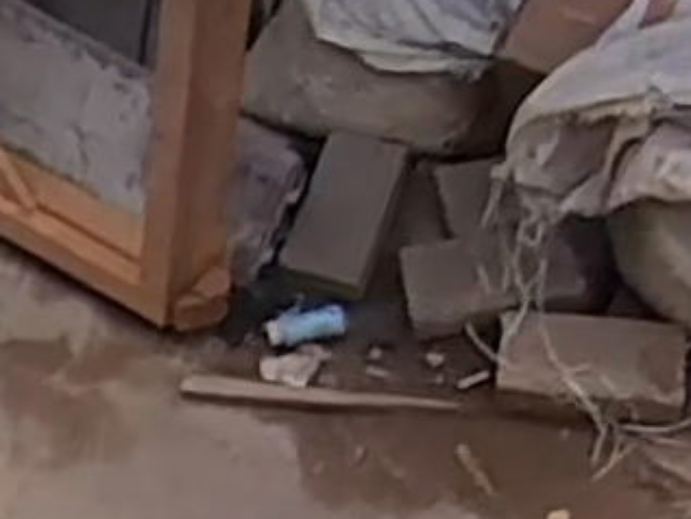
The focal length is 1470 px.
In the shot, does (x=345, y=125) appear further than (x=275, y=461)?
Yes

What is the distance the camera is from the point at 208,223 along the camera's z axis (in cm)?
181.0

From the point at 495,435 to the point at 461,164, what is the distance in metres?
0.352

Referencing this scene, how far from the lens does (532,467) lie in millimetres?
1731

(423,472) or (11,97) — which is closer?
(423,472)

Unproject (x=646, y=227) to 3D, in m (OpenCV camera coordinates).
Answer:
(0.342, -0.035, 1.688)

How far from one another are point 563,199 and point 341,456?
39.8 centimetres

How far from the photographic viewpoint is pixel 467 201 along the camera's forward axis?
1876 millimetres

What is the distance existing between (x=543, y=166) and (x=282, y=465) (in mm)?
461

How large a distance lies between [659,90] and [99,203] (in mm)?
768

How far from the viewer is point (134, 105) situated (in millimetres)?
1946

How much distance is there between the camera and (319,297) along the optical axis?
186.1 cm

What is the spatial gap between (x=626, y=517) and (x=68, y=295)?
759mm

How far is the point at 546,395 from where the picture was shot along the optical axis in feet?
5.702

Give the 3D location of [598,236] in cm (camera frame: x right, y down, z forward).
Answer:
(30.0, -2.7, 175.6)

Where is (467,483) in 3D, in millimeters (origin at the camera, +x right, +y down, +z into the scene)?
(143, 262, 1720)

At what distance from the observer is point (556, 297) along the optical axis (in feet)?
5.872

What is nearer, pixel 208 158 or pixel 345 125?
pixel 208 158

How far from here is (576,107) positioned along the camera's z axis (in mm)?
1612

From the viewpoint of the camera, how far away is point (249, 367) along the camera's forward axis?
182.4 cm

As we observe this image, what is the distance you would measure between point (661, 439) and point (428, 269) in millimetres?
356
